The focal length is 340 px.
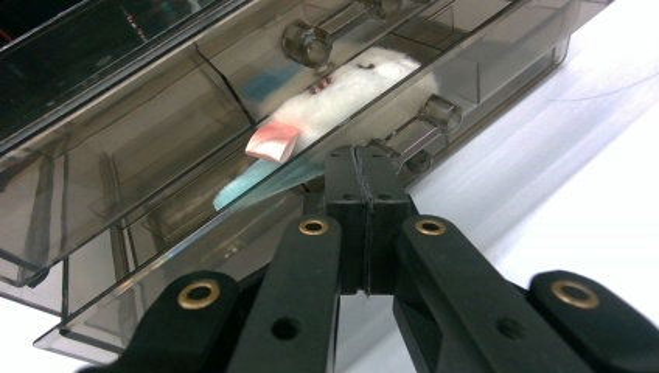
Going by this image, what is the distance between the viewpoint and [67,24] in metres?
0.165

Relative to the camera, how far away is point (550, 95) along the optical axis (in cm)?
16.8

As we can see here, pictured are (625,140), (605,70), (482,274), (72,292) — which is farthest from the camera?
(605,70)

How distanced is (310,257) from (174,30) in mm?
67

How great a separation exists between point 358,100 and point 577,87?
0.441 ft

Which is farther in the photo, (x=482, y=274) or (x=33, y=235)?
(x=33, y=235)

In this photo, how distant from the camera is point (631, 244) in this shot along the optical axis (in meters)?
0.116

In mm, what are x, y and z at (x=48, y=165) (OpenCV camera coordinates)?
(-67, -5, 80)

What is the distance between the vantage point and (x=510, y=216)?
0.136m

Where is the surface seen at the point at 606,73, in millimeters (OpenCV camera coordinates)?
(137, -56, 165)

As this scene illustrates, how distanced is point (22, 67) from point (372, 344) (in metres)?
0.202

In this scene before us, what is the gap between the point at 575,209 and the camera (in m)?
0.130

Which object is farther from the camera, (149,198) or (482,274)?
(149,198)

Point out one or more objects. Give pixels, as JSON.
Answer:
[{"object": "blue strip", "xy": [257, 191]}, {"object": "pink tag", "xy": [272, 143]}, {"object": "clear knob", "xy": [439, 112]}]

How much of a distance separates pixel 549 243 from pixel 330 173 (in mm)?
93

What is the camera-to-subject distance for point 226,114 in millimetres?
97

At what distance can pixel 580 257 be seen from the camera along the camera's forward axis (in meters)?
0.118

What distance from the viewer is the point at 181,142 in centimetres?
9.5
